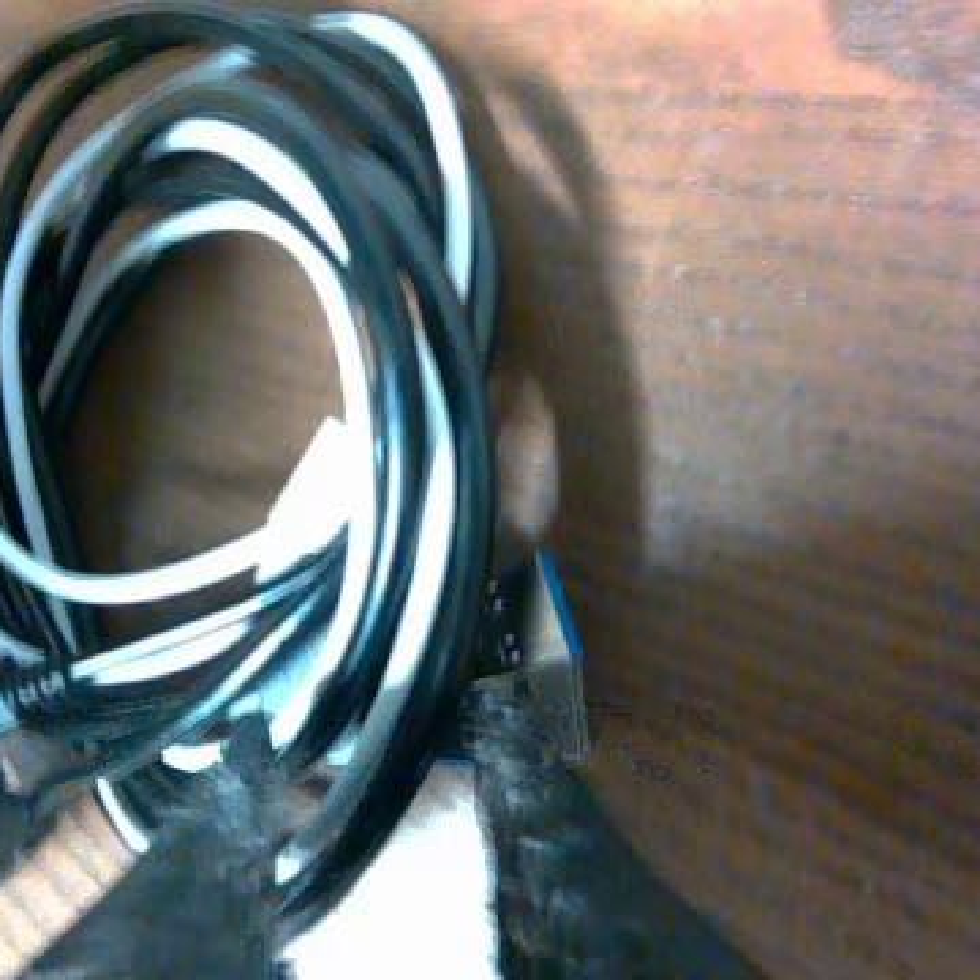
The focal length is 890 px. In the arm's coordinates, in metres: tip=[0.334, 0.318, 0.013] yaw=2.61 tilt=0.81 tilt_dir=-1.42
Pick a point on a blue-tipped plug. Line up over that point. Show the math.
Blue-tipped plug: pixel (553, 654)
Where the gripper would land: (362, 809)
Gap right in the picture ≈ 0.017 m
Gap up in the picture ≈ 0.016 m
Picture right, in the arm's axes = (cos(yaw), sin(yaw)) = (cos(2.61), sin(2.61)) = (-0.862, 0.507)
Picture up, in the arm's axes = (-sin(yaw), cos(yaw)) = (-0.507, -0.862)
Move = gap right * picture right + gap up * picture up = 0.017 * (-0.862, 0.507) + 0.016 * (-0.507, -0.862) = (-0.023, -0.005) m
New position = tip + move = (0.334, 0.318) + (-0.023, -0.005) = (0.311, 0.313) m
Length of the move = sqrt((-0.023)^2 + (-0.005)^2) = 0.024 m
Lined up before the move (within 0.02 m)? 0.024 >= 0.02, so no
